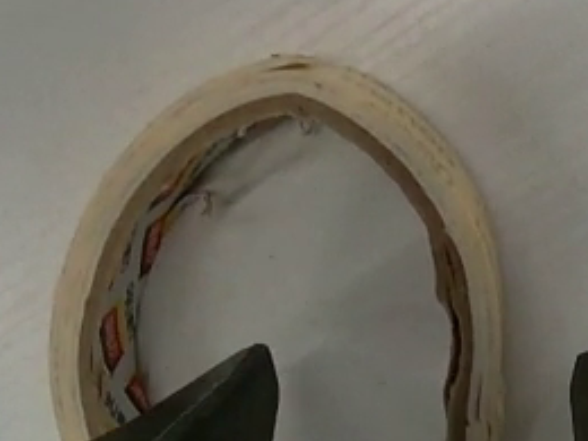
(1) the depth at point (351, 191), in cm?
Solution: 15.7 centimeters.
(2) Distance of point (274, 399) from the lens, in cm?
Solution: 15.7 centimeters.
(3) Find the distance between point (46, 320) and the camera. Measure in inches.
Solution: 6.9 inches.
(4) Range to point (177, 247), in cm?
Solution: 16.7 centimeters.
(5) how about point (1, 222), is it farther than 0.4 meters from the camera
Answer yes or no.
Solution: No.
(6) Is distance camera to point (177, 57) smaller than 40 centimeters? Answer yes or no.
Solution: Yes.
